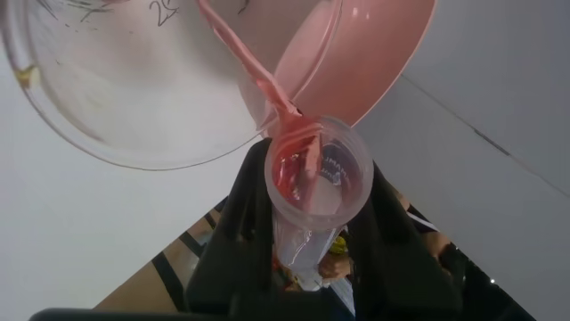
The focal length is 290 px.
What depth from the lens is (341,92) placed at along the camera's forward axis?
0.834 ft

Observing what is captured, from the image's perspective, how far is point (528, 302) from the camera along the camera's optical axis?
0.53 m

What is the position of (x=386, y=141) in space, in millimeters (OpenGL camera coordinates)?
(202, 43, -561)

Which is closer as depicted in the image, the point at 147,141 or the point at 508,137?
the point at 147,141

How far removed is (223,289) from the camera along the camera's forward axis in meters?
0.07

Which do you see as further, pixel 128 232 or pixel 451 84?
pixel 451 84

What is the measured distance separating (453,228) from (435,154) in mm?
220

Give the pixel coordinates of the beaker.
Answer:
[134, 80]

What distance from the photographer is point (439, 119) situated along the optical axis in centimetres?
38.1

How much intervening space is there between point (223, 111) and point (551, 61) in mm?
262

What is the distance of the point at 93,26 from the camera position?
14.0cm

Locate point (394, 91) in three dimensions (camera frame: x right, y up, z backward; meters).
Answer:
(0.164, 0.106, -0.423)

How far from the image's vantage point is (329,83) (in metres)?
0.26

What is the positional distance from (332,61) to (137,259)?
30.5 centimetres

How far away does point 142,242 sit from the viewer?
31.5cm

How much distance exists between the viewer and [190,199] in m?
0.32

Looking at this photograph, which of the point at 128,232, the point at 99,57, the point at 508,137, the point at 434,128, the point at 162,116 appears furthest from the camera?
the point at 434,128

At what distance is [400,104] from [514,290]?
42.9cm
